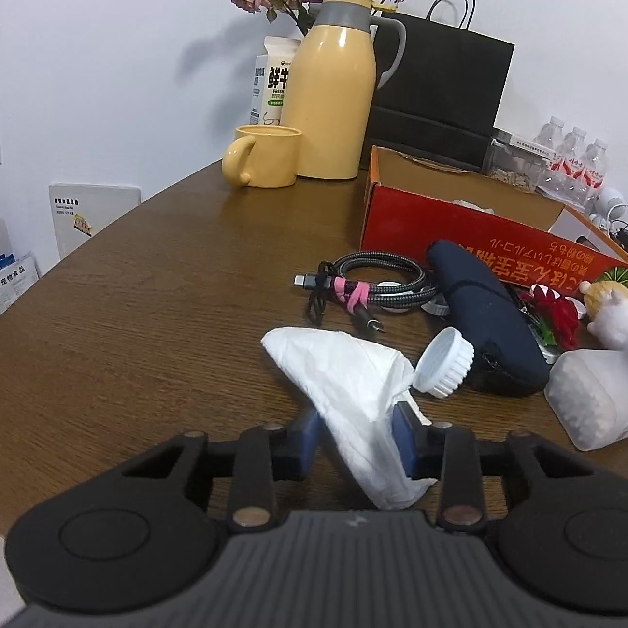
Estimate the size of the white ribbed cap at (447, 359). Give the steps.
Physical span ≈ 3.6 cm
Endpoints: (426, 393), (462, 336)
Span in pixels = √((462 - 426)² + (393 - 336)²) = 67 px
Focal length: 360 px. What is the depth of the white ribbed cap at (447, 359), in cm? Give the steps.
Depth = focal length × physical span / span in pixels = 360 × 3.6 / 67 = 19.3 cm
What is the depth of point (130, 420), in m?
0.15
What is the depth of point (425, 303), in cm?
26.9
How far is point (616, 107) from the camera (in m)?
0.57
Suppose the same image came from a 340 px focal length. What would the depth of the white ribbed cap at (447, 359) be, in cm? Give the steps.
Depth = focal length × physical span / span in pixels = 340 × 3.6 / 67 = 18.3 cm
